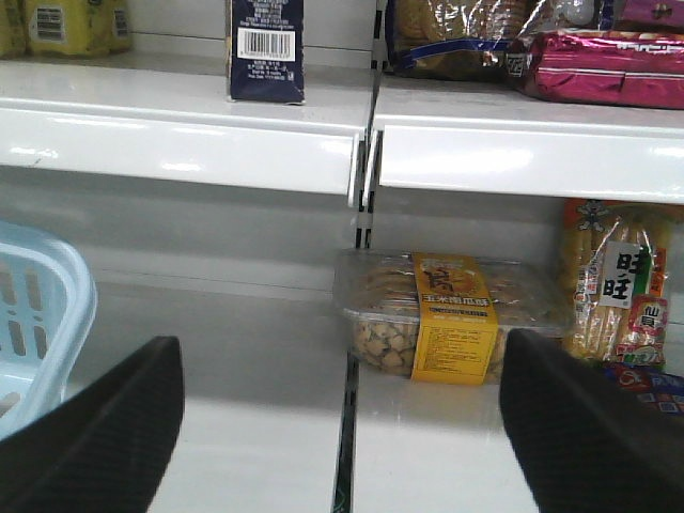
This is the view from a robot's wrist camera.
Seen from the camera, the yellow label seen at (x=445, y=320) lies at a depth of 0.498 m.
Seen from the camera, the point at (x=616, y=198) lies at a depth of 0.240 m.
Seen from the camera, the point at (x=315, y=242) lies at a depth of 0.658 m.
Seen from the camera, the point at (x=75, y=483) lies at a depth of 0.075 m.
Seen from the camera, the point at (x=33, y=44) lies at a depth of 0.462 m.
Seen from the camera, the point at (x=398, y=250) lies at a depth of 0.648 m.
